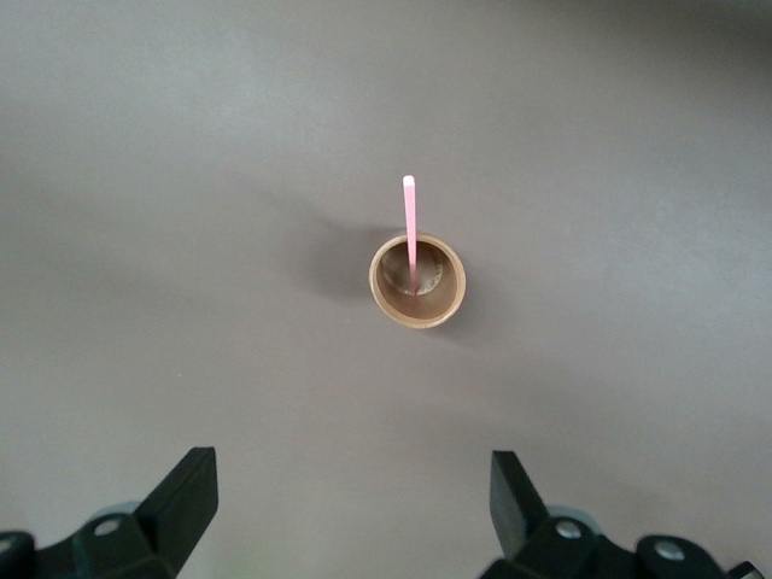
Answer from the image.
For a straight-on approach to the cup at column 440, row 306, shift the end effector 2.4 inches to the right and 0.5 inches up.
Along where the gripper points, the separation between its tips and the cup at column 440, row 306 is 10.7 inches.
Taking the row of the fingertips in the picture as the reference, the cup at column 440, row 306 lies above it.
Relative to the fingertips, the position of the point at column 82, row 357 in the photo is higher.
